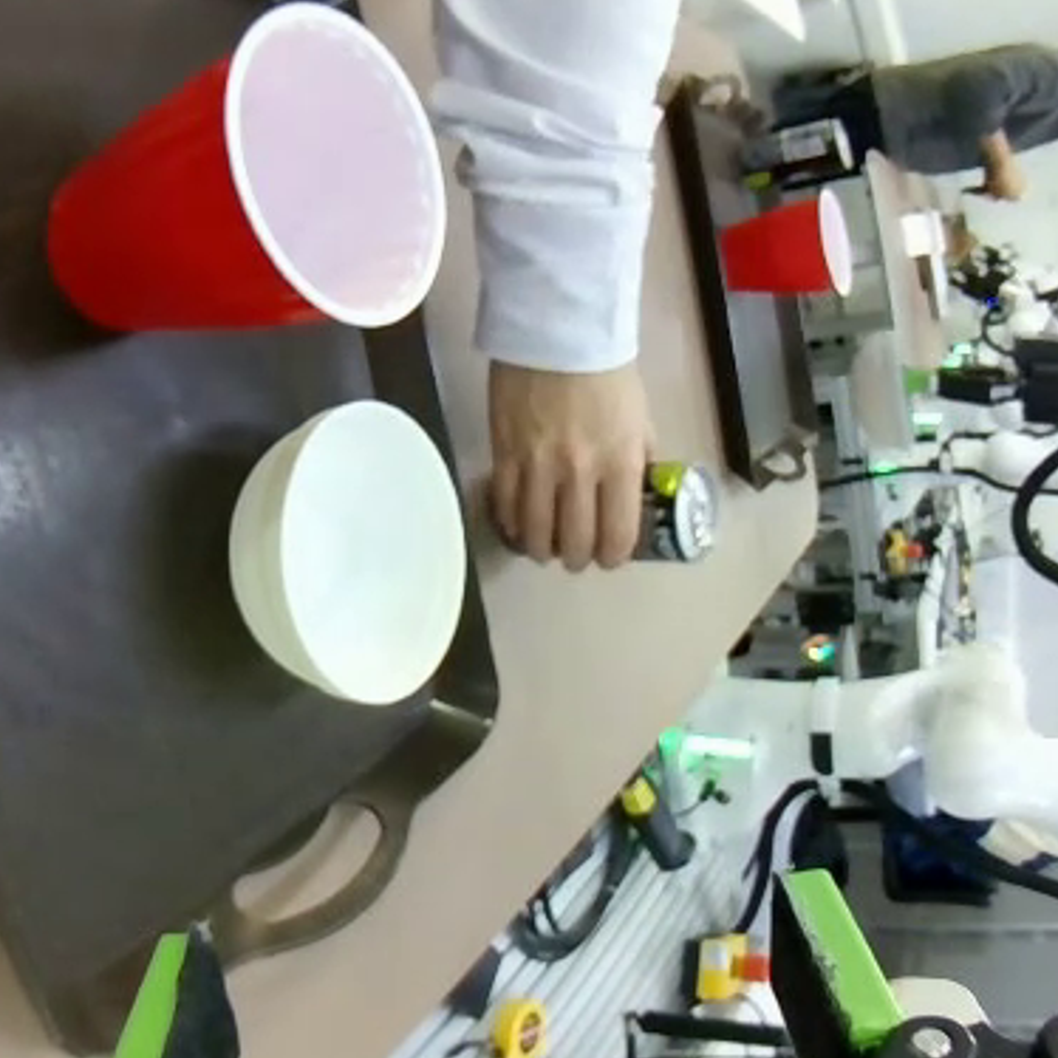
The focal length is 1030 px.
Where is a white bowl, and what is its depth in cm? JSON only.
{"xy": [349, 550], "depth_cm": 37.6}
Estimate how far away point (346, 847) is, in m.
0.438
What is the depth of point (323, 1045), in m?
0.411
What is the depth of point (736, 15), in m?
1.289
